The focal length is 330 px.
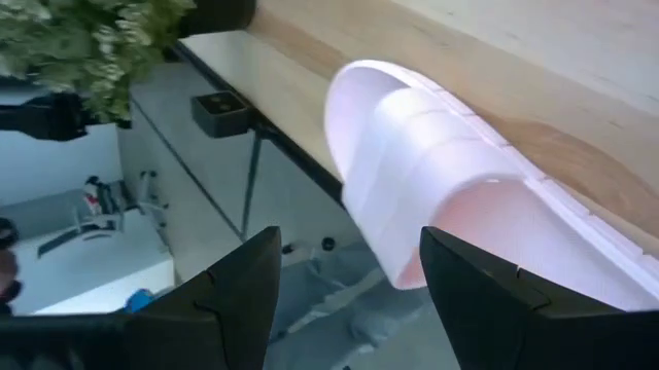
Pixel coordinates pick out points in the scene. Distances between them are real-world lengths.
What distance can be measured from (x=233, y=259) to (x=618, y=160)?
17.5 centimetres

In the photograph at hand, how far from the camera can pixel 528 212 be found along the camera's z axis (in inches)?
7.31

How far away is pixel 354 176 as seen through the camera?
0.205m

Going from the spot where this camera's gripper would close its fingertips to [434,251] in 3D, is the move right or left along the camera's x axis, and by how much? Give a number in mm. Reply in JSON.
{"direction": "right", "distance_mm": 20}

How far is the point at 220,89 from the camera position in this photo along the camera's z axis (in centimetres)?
39.8

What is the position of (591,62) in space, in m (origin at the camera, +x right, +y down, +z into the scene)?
(0.120, -0.055, 0.150)

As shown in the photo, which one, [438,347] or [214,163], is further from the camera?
[214,163]

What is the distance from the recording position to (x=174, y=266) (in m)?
3.855

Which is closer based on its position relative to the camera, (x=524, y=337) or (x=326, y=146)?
(x=524, y=337)

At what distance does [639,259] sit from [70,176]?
4.711 metres

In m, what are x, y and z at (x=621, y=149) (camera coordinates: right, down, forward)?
(0.134, -0.015, 0.151)

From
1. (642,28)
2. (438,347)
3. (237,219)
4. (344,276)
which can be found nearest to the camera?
(642,28)

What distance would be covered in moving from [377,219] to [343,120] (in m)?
0.078

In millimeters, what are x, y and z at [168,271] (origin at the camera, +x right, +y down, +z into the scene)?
(-1805, 1009, 3796)

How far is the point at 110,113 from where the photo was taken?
0.865 feet

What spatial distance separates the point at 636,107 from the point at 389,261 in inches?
5.20

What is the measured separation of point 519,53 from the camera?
170 mm

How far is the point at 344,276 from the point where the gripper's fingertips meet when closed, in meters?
0.859

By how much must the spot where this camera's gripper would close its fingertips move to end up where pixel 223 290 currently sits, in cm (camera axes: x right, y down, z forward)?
(-3.0, 0.2, -4.6)

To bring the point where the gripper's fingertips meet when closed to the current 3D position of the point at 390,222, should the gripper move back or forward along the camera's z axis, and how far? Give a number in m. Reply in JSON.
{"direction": "forward", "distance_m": 0.070}

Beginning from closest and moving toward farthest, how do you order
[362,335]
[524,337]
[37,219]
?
[524,337] → [362,335] → [37,219]

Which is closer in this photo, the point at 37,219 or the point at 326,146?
the point at 326,146

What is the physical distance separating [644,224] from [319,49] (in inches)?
9.04

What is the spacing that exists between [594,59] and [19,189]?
4.720 m

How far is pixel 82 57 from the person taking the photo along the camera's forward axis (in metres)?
0.213

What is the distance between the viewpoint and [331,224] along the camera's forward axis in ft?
5.458

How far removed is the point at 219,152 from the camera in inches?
92.99
